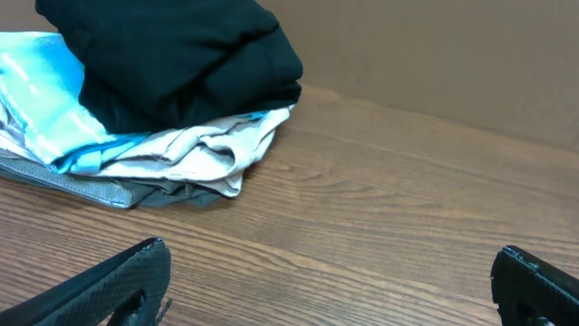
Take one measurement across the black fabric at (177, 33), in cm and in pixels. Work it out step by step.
Real span ≈ 18.3 cm
Opposite edges: (76, 55), (271, 14)
Apparent span = √((271 − 76)² + (55 − 14)²) = 199 px
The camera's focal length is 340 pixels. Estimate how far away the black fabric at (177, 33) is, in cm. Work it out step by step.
Depth = focal length × real span ÷ apparent span = 340 × 18.3 ÷ 199 = 31.3 cm
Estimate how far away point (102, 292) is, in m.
0.07
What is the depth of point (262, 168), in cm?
39.1
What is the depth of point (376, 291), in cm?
28.3
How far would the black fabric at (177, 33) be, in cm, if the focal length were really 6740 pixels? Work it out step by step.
Depth = focal length × real span ÷ apparent span = 6740 × 18.3 ÷ 199 = 619.8 cm
